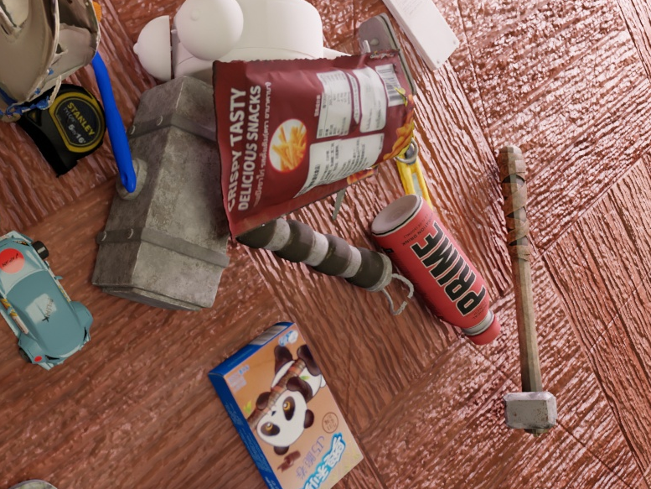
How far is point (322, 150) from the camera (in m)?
0.581
